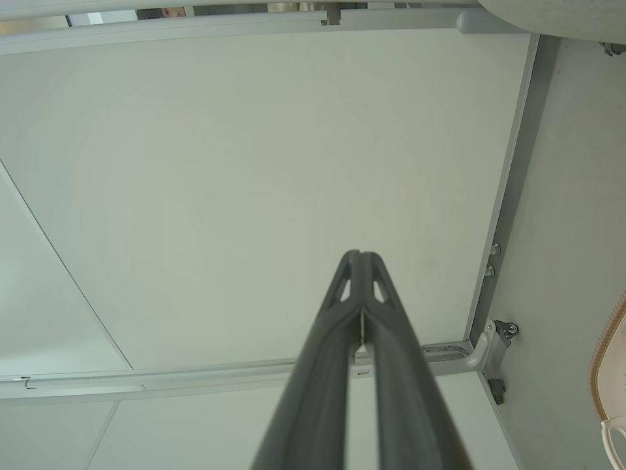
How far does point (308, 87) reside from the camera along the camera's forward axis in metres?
0.709

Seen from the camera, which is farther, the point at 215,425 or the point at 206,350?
the point at 206,350

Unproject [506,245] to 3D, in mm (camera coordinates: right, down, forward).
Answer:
(597, 30, 920)

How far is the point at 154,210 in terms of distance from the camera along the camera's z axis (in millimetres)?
873

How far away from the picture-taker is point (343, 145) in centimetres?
76.9

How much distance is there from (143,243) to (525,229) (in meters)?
1.056

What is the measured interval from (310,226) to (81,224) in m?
0.602

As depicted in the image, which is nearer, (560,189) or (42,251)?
(560,189)

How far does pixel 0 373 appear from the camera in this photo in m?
1.246

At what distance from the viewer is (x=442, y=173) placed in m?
0.788

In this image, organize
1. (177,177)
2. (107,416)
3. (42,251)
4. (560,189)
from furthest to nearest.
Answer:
1. (107,416)
2. (42,251)
3. (177,177)
4. (560,189)

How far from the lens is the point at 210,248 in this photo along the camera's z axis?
92.8 cm

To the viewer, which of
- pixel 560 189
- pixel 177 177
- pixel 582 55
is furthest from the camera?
pixel 177 177

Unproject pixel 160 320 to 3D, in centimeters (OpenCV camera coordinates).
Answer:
(-50.1, 28.4, 108.9)

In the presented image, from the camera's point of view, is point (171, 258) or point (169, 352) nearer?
point (171, 258)

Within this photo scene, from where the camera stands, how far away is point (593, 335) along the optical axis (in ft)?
1.906

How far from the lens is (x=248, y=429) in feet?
3.231

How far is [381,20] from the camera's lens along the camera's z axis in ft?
2.093

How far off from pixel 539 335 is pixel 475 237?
1.049 ft

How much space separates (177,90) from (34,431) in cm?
122.0

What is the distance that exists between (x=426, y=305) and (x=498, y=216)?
36.9cm

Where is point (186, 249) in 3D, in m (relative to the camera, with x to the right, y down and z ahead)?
(-0.350, 0.042, 0.933)

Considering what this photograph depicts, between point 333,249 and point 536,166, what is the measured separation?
0.578 meters
